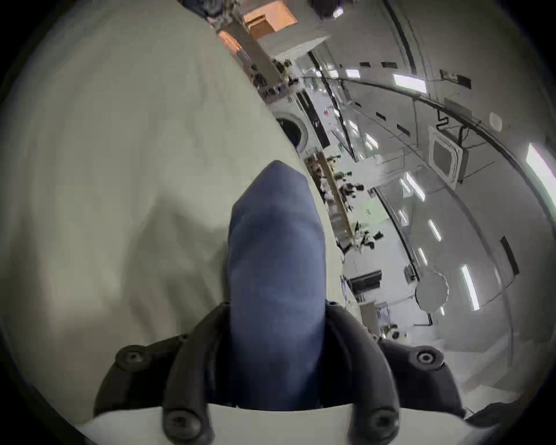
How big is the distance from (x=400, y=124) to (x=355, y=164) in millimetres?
3379

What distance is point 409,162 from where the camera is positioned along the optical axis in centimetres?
545.7

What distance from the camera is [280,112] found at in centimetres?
114.5

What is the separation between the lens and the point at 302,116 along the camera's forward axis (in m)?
1.16

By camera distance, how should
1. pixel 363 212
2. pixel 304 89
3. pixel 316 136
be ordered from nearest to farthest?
pixel 304 89 → pixel 316 136 → pixel 363 212

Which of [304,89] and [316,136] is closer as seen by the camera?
[304,89]

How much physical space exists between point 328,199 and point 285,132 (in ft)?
11.84

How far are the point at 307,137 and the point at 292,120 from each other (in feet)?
0.67

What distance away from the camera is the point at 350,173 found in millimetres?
5241

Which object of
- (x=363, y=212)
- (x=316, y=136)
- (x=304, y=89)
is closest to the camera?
(x=304, y=89)

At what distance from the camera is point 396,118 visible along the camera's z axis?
5586mm

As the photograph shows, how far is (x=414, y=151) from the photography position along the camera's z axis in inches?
171.41

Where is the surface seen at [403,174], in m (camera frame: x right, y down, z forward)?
(5.692, -2.209, 5.877)

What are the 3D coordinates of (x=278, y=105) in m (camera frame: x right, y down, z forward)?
(0.001, -0.933, 1.093)

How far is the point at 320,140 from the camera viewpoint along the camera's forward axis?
1334mm

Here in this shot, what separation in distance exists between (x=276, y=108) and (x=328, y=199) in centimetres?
382.9

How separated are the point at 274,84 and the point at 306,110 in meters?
0.37

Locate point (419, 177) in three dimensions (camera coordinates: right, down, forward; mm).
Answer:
(6818, -2203, 5884)

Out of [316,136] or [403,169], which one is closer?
[316,136]

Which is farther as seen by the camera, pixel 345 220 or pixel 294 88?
pixel 345 220

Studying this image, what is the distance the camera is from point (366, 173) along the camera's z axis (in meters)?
6.11

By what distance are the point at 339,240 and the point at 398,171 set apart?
4.73 meters
